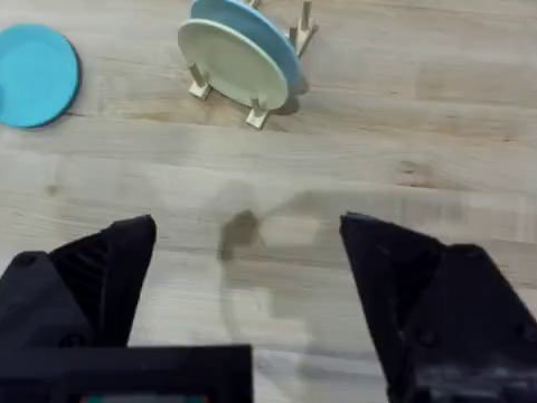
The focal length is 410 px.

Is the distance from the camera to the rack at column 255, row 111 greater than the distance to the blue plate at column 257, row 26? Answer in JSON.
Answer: {"result": true}
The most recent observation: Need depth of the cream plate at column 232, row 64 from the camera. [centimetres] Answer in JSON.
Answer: {"result_cm": 36.4}
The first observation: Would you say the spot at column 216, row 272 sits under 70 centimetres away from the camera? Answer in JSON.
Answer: {"result": true}
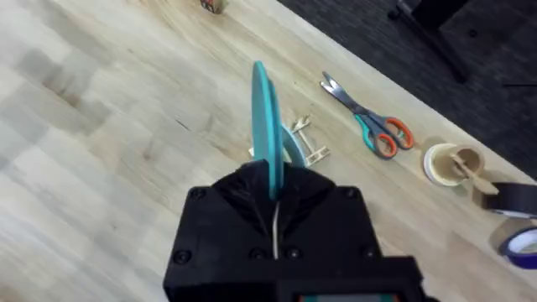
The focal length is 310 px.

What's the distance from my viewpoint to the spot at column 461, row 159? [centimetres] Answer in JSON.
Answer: {"result_cm": 54.0}
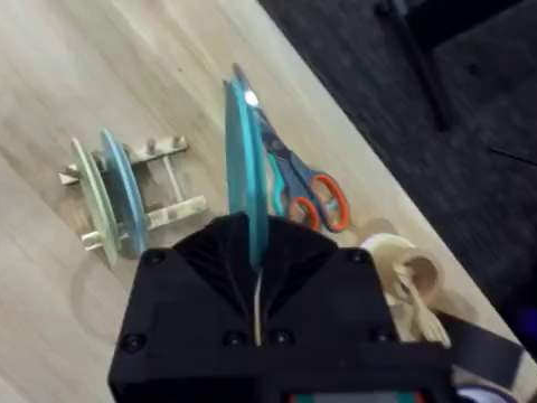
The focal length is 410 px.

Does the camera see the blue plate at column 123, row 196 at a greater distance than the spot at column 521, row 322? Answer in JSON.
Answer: {"result": false}
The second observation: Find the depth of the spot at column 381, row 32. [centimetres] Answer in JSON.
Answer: {"result_cm": 159.5}
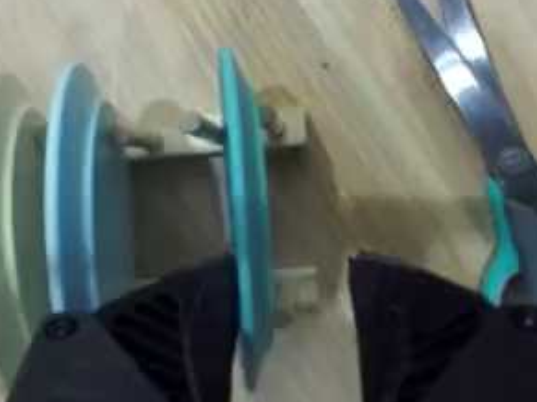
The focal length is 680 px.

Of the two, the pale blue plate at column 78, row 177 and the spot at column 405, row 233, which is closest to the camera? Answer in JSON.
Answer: {"result": "pale blue plate at column 78, row 177"}
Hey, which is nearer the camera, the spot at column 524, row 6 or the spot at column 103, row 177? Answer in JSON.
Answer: {"result": "spot at column 103, row 177"}
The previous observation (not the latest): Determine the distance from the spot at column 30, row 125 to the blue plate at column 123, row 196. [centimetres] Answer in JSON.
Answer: {"result_cm": 15.7}
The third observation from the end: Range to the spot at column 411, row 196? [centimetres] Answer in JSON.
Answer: {"result_cm": 58.1}
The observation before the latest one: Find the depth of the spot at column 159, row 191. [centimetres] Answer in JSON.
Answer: {"result_cm": 42.5}
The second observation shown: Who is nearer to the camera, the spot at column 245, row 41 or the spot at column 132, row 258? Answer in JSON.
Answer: {"result": "spot at column 132, row 258"}
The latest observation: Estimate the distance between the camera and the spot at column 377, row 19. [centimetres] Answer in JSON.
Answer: {"result_cm": 28.9}
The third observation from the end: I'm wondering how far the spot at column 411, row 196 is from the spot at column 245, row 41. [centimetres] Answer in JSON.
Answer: {"result_cm": 43.8}
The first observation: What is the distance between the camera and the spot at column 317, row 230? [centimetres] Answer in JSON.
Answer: {"result_cm": 42.8}
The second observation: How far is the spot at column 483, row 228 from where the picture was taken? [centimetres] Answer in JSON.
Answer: {"result_cm": 58.2}
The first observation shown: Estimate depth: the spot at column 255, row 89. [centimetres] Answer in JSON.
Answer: {"result_cm": 38.2}
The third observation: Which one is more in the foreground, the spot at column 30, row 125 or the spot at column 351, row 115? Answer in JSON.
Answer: {"result": "spot at column 30, row 125"}
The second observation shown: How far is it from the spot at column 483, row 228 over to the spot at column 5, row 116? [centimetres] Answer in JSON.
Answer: {"result_cm": 90.2}
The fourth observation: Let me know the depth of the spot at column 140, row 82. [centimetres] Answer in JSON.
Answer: {"result_cm": 29.7}
